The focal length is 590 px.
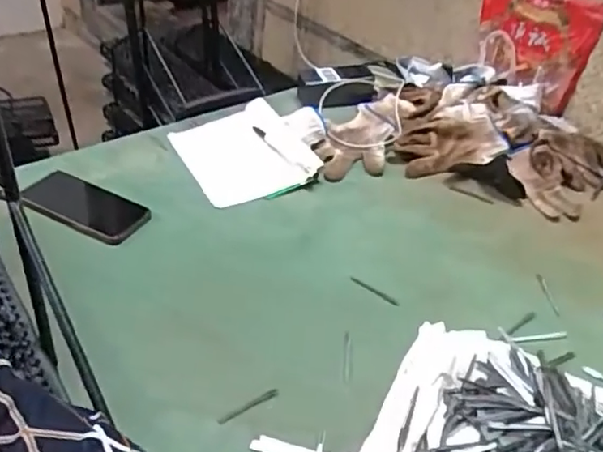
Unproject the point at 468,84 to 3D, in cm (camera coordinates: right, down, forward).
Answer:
(29.0, -24.6, 103.2)

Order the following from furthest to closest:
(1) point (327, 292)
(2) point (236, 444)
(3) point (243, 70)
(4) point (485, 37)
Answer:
1. (3) point (243, 70)
2. (4) point (485, 37)
3. (1) point (327, 292)
4. (2) point (236, 444)

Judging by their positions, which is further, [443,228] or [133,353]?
[443,228]

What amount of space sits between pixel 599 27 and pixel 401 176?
38.0 centimetres

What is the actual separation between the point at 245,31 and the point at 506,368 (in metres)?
1.343

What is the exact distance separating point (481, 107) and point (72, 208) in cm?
66.0

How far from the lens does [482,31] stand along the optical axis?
1061 millimetres

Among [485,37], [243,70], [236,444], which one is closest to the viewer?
[236,444]

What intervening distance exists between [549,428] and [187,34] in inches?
54.69

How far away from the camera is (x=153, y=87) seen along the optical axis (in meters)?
1.482

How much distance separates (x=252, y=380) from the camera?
23.46 inches

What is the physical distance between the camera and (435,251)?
75.8 cm

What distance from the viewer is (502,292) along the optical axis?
0.717 metres

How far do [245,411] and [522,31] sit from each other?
80.2 centimetres

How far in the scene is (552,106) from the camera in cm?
99.3

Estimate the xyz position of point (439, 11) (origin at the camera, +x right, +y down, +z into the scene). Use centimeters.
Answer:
(27.1, -42.1, 116.5)

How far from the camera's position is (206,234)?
2.520 ft

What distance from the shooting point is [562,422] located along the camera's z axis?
1.840 ft

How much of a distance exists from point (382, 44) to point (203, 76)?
512mm

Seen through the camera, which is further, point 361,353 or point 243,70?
point 243,70

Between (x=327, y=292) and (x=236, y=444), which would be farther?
(x=327, y=292)

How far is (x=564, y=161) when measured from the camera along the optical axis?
91.7cm

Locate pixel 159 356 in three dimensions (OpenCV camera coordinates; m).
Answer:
(-0.147, 0.136, 0.609)
